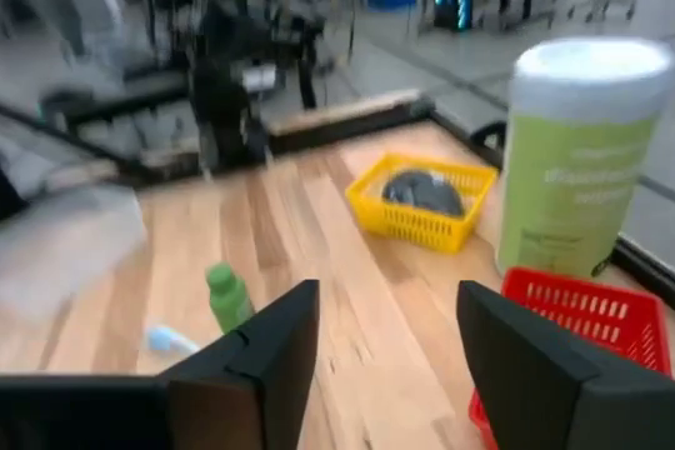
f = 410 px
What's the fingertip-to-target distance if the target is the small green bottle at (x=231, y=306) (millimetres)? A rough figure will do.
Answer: 262
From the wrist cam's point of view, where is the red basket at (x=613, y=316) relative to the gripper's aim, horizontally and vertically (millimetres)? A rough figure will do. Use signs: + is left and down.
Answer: [-206, +130]
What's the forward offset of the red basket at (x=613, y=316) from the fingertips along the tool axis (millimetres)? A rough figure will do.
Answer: 189
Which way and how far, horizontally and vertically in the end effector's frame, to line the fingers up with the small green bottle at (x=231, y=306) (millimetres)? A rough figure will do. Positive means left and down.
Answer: [+111, +127]
